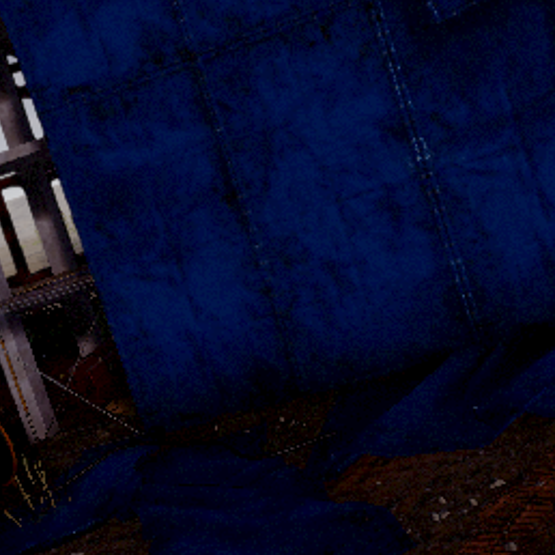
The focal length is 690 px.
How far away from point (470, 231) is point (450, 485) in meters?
5.88

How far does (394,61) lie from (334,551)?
9.37 m

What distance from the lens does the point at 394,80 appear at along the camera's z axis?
555 inches

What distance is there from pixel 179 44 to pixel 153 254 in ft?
15.8

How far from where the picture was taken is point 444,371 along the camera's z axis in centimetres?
1411

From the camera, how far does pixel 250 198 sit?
49.9 feet

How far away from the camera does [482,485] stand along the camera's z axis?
33.8 feet

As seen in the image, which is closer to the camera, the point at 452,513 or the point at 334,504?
the point at 452,513

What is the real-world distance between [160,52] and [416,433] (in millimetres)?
9478

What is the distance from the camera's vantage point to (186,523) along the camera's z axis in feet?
39.0

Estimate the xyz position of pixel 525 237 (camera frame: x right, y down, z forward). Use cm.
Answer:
(521, -90, 1442)

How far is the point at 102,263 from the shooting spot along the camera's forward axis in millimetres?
16180

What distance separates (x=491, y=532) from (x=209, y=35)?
35.7 ft

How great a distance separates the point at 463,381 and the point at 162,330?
22.5 feet

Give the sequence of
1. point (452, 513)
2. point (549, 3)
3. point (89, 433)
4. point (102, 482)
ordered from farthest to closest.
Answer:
1. point (89, 433)
2. point (102, 482)
3. point (549, 3)
4. point (452, 513)

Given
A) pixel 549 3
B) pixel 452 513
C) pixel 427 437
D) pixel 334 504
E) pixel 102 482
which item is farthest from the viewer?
pixel 102 482

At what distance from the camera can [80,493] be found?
14651 millimetres

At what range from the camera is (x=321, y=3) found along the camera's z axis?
13979 millimetres

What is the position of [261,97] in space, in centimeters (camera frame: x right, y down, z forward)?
(-35, -397, 1466)

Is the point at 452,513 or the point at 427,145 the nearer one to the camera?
the point at 452,513

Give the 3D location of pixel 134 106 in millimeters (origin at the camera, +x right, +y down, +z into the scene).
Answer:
(-3227, -3908, 15185)

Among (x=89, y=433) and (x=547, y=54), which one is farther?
(x=89, y=433)

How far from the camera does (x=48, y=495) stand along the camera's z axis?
1542 cm
